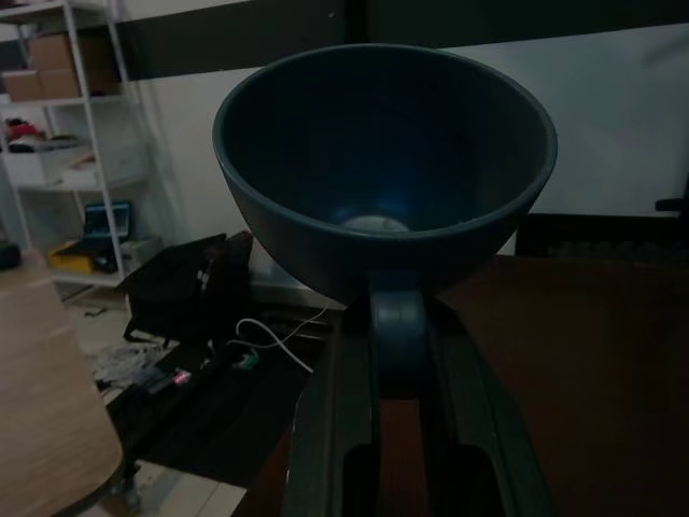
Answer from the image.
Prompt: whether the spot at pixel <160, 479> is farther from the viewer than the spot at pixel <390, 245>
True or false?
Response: true

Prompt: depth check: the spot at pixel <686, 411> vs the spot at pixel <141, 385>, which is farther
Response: spot at pixel <141, 385>

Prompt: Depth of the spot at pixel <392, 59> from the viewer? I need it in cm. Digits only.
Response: 14.9

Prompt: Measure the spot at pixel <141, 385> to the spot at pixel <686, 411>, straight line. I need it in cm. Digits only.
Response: 142.4

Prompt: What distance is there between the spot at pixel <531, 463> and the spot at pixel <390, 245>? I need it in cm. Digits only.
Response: 4.4

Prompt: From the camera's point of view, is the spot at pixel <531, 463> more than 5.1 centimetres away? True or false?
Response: true

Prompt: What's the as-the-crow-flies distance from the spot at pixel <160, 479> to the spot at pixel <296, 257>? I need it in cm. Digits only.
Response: 122.3

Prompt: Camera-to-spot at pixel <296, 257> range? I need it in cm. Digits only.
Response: 10.5

